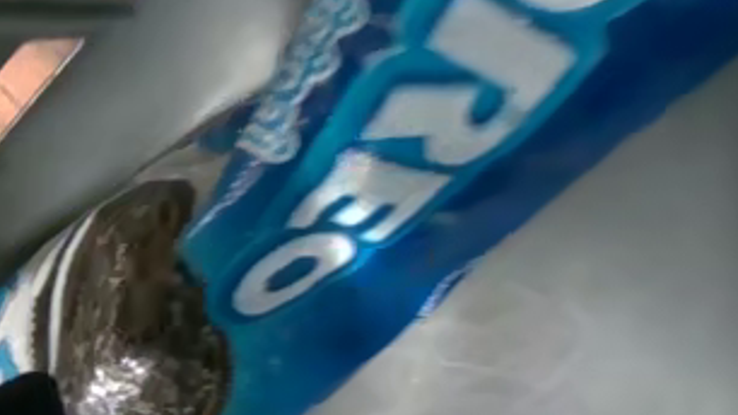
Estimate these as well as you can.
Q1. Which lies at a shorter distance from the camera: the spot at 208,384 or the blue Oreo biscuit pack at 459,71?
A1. the blue Oreo biscuit pack at 459,71

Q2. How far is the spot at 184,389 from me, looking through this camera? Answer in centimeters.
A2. 11.7 centimetres

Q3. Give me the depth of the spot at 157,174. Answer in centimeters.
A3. 11.5 centimetres

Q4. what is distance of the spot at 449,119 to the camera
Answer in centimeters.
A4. 9.5 centimetres

